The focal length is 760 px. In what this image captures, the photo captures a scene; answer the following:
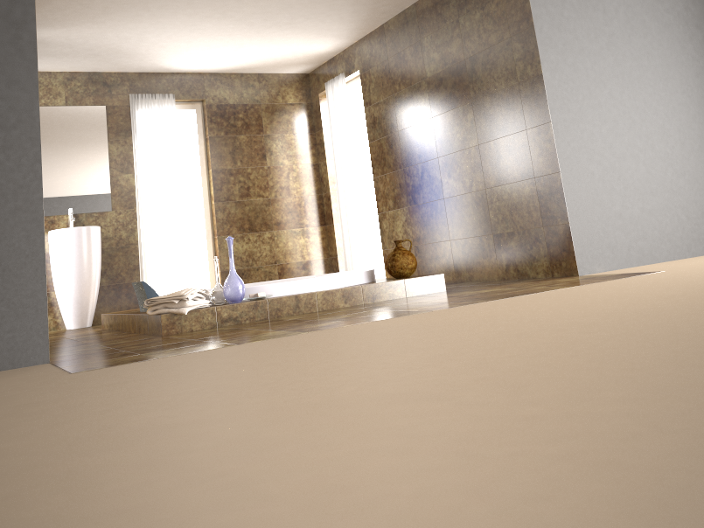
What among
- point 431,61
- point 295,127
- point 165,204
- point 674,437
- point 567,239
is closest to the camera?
point 674,437

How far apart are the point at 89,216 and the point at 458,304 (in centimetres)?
469

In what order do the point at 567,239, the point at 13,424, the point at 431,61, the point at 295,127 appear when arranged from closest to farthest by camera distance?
the point at 13,424 → the point at 567,239 → the point at 431,61 → the point at 295,127

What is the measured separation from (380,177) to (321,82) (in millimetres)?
1636

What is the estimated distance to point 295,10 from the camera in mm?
6359

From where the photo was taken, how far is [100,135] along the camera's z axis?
752cm

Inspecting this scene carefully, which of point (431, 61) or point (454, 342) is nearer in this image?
point (454, 342)

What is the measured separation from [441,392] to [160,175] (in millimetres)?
6611

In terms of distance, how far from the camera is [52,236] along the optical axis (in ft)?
23.0

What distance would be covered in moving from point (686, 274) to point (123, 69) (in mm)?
5737

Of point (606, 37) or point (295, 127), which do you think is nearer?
point (606, 37)

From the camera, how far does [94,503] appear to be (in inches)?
45.8

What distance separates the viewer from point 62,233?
6966 millimetres

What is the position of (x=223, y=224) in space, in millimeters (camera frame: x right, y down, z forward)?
(-1357, -422, 8079)

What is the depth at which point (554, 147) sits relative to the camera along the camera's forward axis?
17.2 feet

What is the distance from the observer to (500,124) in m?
5.72

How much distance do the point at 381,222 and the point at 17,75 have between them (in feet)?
14.3

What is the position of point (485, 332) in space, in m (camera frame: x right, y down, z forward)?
(0.45, 0.22, 2.63)

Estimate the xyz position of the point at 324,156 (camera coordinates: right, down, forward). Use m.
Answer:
(-0.32, -1.20, 8.49)

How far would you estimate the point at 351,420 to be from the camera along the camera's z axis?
150 cm

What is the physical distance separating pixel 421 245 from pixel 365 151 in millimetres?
1938

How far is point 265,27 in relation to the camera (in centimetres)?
673

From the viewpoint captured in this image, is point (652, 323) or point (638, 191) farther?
point (638, 191)
